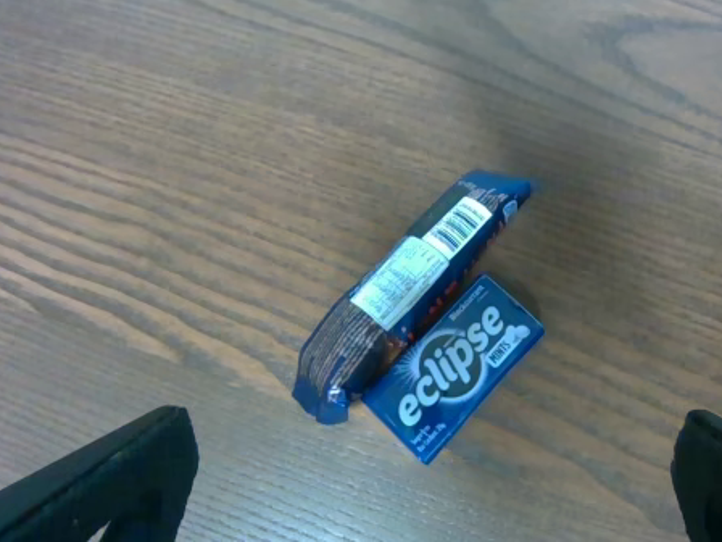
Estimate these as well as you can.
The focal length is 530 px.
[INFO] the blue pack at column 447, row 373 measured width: 4 centimetres
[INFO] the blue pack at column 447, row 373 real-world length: 8 centimetres
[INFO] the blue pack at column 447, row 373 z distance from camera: 22 centimetres
